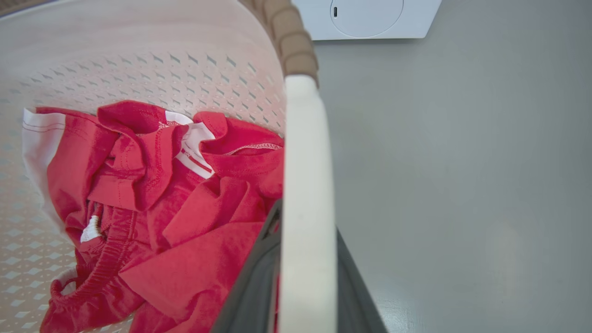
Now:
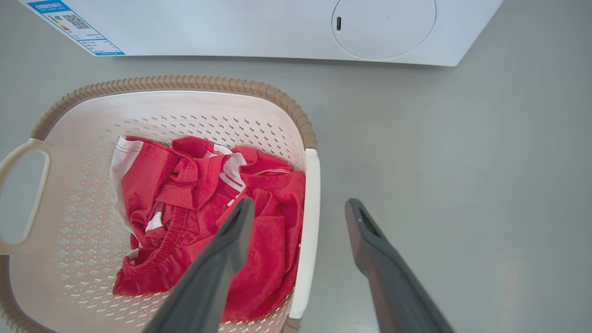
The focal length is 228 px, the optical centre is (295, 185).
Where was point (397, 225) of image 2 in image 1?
[452, 228]
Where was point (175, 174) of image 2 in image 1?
[112, 159]
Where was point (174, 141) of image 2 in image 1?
[100, 110]
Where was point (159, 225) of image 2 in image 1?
[95, 234]
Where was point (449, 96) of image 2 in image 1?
[537, 13]
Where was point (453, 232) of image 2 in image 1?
[548, 241]
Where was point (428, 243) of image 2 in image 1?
[505, 259]
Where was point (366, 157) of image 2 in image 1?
[401, 119]
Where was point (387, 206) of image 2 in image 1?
[436, 199]
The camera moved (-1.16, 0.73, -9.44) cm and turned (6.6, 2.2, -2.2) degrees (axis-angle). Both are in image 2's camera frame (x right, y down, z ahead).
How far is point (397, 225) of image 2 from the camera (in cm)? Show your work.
In image 1: (452, 228)
Lens distortion: small
With the camera's turn undone = (452, 228) rotated by (-6.6, -2.2, 2.2) degrees = (442, 260)
Parallax in x = 442 - 397 = 45 px
Pixels from centre = 442 - 295 = 147 px
Depth = (focal length * move right - pixels from centre * move ahead) / parallax = (228 * (-1.16) - 147 * (-9.44)) / 45 = (-264.48 - (-1387.68)) / 45 = 1123.2 / 45 = 25.0 cm
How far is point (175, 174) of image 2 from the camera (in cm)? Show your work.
In image 1: (112, 159)
Lens distortion: small
With the camera's turn undone = (112, 159) rotated by (-6.6, -2.2, 2.2) degrees = (99, 178)
Parallax in x = 99 - 175 = -76 px
Pixels from centre = 99 - 295 = -196 px
Depth = (focal length * move right - pixels from centre * move ahead) / parallax = (228 * (-1.16) - (-196) * (-9.44)) / (-76) = (-264.48 - 1850.24) / (-76) = -2114.72 / (-76) = 27.8 cm
